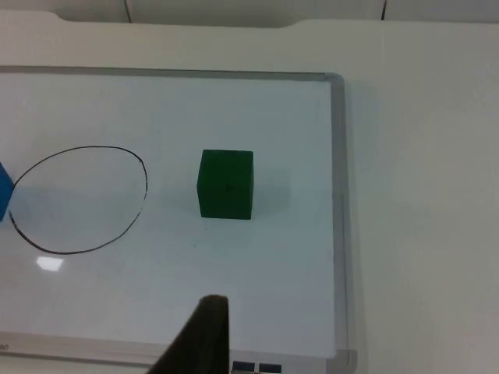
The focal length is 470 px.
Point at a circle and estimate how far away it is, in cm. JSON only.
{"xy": [78, 199], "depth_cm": 49.1}
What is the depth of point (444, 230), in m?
0.450
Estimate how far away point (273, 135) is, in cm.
53.9
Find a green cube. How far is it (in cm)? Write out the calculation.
Location: (226, 184)
Opposite edges: (223, 218), (226, 150)
Span in the image = √((226 - 223)² + (218 - 150)²) = 68 px
Actual span ≈ 6.7 cm
Depth = focal length × actual span / span in the image = 470 × 6.7 / 68 = 46.3 cm
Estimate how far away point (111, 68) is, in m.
0.637
